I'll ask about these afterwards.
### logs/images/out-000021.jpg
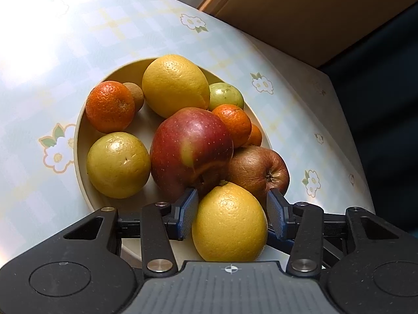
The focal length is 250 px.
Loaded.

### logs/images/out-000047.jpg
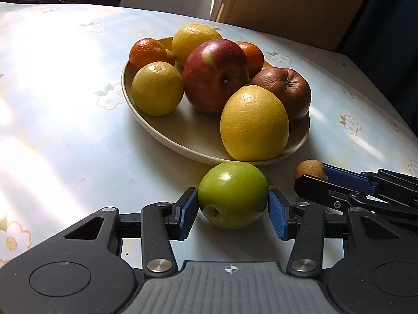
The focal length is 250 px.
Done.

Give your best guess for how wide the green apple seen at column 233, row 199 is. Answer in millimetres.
41
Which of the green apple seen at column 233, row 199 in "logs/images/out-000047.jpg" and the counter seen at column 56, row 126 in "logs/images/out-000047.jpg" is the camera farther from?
counter
